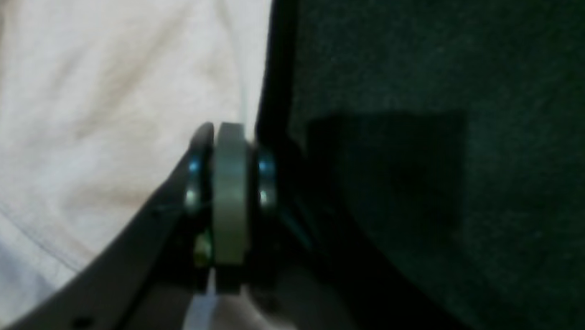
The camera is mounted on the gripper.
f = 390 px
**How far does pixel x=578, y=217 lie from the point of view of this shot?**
11.1 centimeters

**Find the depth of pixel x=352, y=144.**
11.5 centimeters

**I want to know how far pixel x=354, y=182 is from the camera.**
11.7 centimeters

